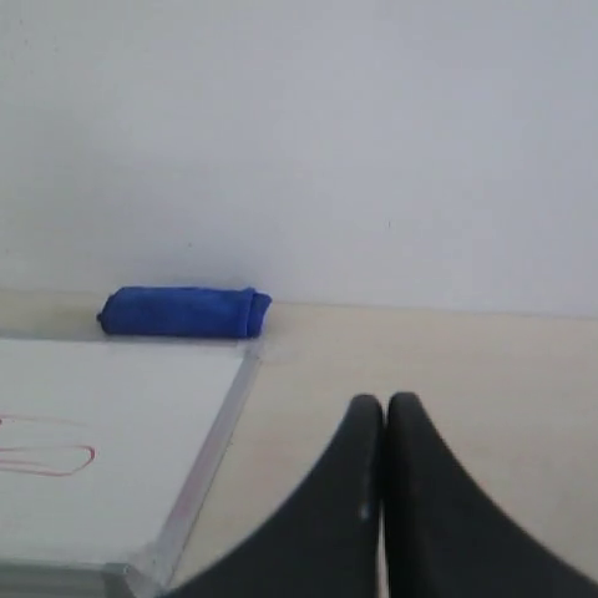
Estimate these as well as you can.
**Say whether the arm needs to shift left or right to align with the whiteboard near x=106, y=426. Format: JSON**
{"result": "left"}

**In this picture, how far from the camera is the whiteboard near x=106, y=426? [m] Format: JSON**
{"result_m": 0.479}

